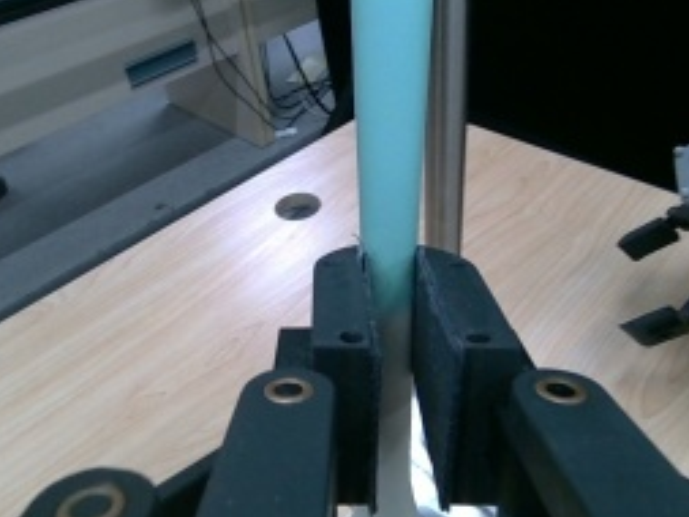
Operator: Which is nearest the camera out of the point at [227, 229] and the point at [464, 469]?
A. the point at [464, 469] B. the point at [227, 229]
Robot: A
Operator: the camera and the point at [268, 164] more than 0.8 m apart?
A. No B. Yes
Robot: B
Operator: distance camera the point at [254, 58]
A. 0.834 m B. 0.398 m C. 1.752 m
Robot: C
